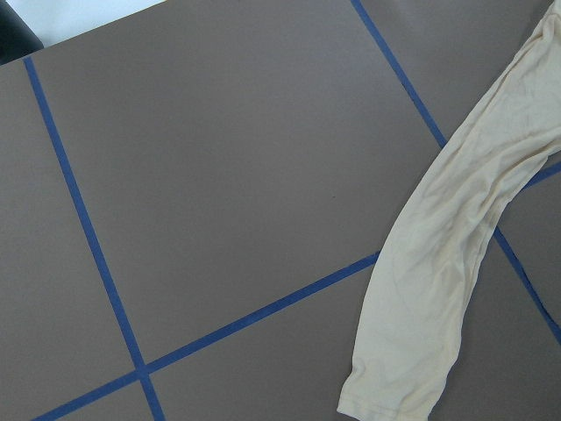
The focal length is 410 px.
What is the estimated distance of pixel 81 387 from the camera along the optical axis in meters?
0.402

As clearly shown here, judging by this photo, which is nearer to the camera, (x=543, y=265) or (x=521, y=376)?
(x=521, y=376)

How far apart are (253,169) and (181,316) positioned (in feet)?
0.575

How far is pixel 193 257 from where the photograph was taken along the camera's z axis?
435 millimetres

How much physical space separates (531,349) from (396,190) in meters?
0.212

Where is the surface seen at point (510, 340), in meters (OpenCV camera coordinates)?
(0.236, 0.131, 0.417)

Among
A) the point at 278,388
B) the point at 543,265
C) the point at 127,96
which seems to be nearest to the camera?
the point at 278,388

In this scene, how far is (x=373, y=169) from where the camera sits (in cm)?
46.1

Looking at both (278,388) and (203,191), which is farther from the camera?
(203,191)

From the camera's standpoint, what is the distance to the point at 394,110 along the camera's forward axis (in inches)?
18.84

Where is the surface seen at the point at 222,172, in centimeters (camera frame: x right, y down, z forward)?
(-6.6, -4.6, 45.8)

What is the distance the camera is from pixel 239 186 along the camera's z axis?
0.455 m

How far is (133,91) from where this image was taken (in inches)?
18.95

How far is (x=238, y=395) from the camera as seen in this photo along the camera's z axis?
40.3 centimetres

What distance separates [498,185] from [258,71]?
30.2 cm

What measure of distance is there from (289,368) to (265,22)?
15.96 inches

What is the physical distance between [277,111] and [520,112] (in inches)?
11.23

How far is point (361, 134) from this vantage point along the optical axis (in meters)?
0.471

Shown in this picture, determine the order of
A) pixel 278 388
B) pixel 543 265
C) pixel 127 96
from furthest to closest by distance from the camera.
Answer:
1. pixel 127 96
2. pixel 543 265
3. pixel 278 388

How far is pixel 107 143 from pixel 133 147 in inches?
1.22

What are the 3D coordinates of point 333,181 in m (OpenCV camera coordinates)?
(0.059, -0.035, 0.457)

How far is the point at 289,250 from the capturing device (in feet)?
1.435

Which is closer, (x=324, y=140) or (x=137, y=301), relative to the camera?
(x=137, y=301)
